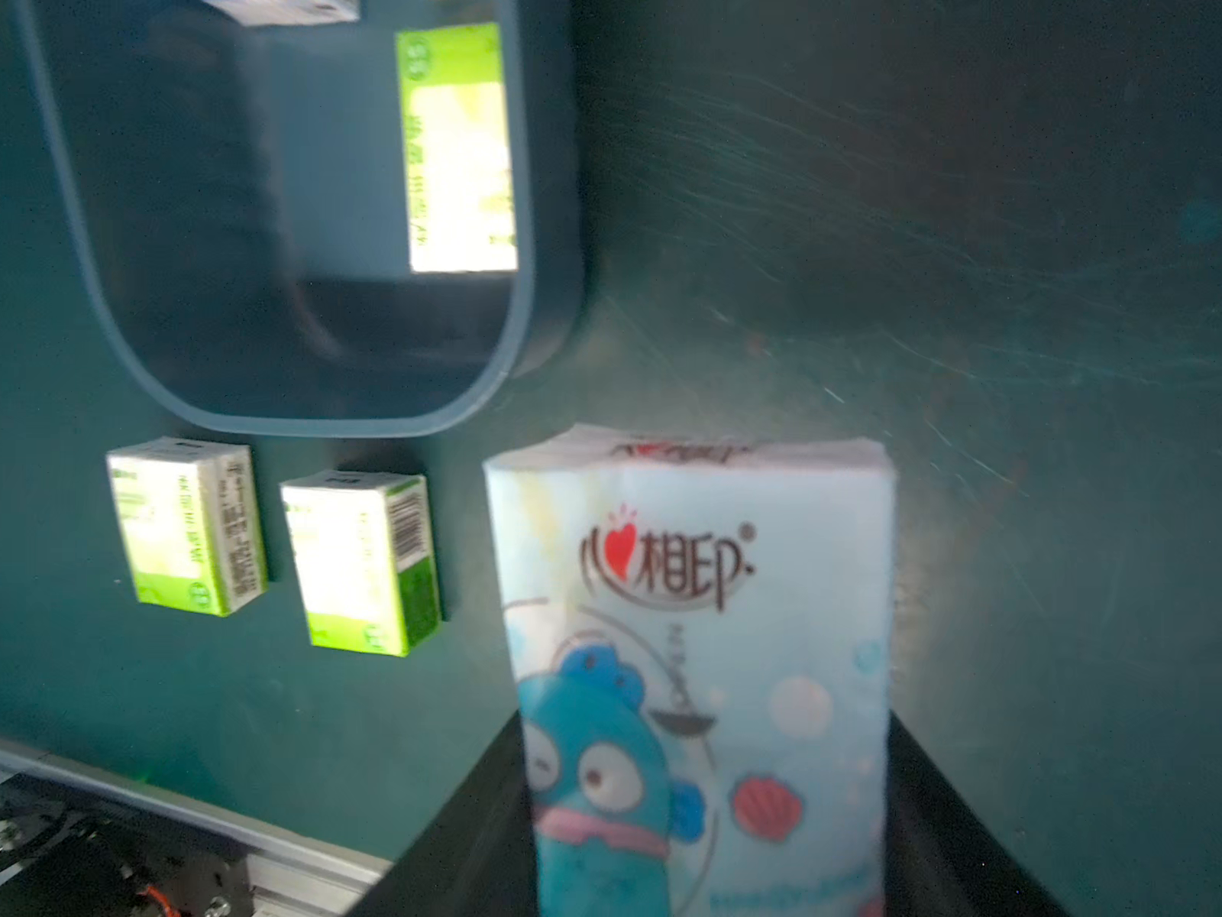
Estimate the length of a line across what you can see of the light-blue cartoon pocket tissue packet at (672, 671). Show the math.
Physical span ~ 4.8 cm
Opposite edges: (513, 671), (887, 671)
Span in pixels = 887 - 513 = 374 px
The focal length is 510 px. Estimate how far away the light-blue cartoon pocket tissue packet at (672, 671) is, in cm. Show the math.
Distance = focal length * physical span / span in pixels = 510 * 4.8 / 374 = 6.5 cm
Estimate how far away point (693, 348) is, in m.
0.20
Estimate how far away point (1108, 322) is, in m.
0.17
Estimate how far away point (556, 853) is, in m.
0.07
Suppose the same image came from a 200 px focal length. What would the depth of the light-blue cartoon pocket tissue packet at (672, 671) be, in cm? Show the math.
Distance = focal length * physical span / span in pixels = 200 * 4.8 / 374 = 2.6 cm
